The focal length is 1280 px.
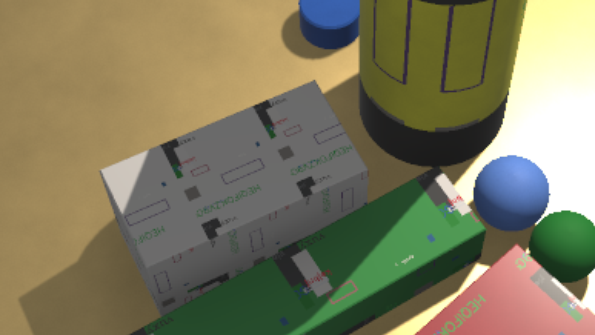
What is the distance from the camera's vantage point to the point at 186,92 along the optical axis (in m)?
0.774

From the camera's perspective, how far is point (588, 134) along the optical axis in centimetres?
75.0

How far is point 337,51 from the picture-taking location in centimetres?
78.5

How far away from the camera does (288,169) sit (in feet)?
2.169

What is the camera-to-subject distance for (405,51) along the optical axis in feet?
2.135

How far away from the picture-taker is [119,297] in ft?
2.325

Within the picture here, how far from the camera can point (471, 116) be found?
700mm

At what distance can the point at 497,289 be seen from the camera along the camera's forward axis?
642 mm

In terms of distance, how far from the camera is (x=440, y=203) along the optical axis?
0.688m
